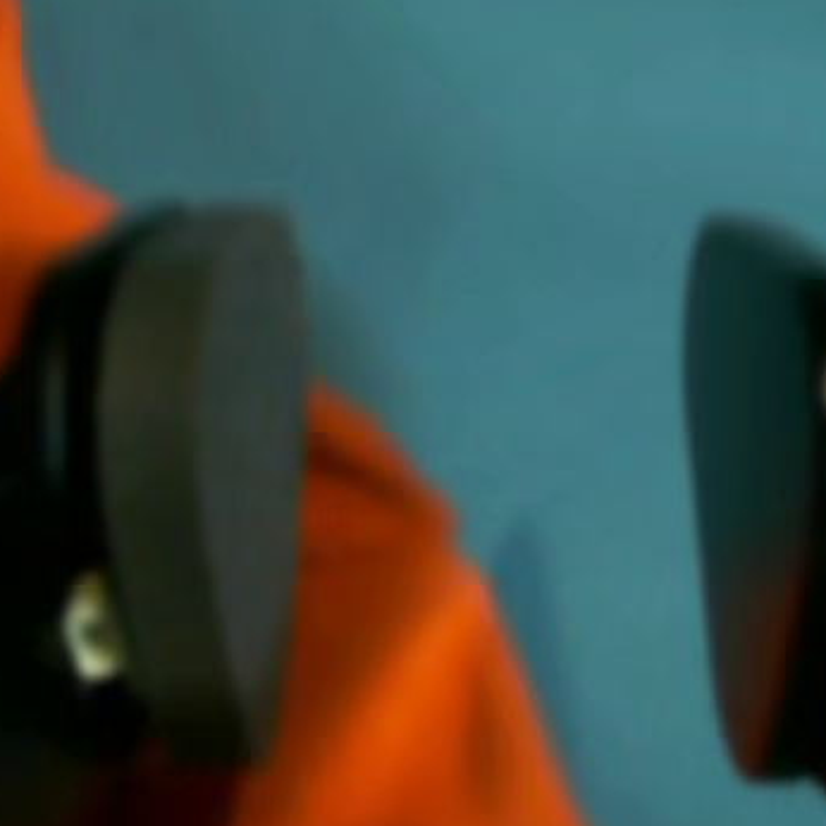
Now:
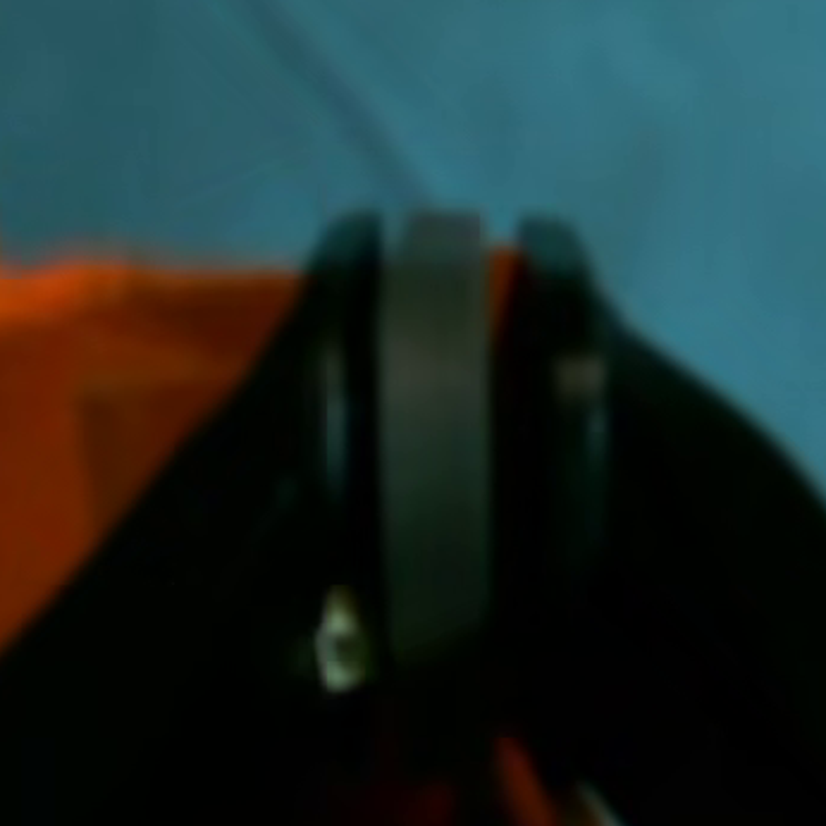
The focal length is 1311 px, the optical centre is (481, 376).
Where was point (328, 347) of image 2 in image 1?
on the gripper
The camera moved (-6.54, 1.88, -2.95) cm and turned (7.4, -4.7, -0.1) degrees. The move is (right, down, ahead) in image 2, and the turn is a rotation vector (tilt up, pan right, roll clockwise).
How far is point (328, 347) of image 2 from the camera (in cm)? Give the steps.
Same point in image 1: it moves with the camera, so can't triangulate
Depth by eye: about 9.2 cm
